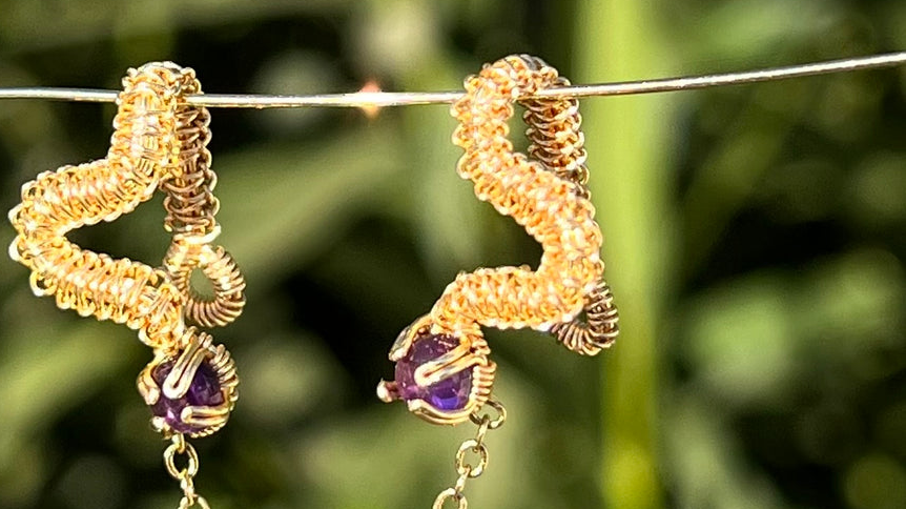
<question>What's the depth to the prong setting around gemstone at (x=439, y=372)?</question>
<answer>0.129 m</answer>
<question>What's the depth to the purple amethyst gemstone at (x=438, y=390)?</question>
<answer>0.129 m</answer>
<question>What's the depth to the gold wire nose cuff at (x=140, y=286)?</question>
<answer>0.129 m</answer>
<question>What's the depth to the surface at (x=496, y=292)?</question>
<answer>0.127 m</answer>
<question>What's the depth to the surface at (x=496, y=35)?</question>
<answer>0.190 m</answer>
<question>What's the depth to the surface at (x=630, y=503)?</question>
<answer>0.160 m</answer>
